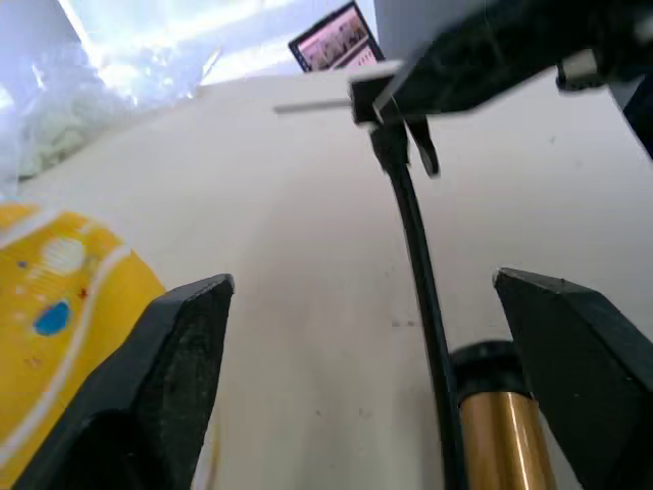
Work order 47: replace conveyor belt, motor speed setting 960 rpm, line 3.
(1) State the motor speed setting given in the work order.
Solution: 960 rpm
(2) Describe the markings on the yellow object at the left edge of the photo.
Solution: It has white curved stripes and scattered spots, including a blue one.
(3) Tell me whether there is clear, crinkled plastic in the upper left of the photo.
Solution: Yes, there is.
(4) Figure out whether the spot @ (x=414, y=234) or the surface at (x=372, y=352) is nearer the camera. Reply in plain English.
Solution: When the surface at (x=372, y=352) and the spot @ (x=414, y=234) are compared by distance to the camera, the closer is the spot @ (x=414, y=234).
(5) So how far away from us is the surface at (x=96, y=16) in this picture? Measure in millimeters. Reply in plain English.
Solution: Measured from the camera, the surface at (x=96, y=16) is 813 millimetres away.
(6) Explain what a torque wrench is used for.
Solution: It is used to tighten bolts or nuts to a specific torque.
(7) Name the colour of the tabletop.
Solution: Off-white
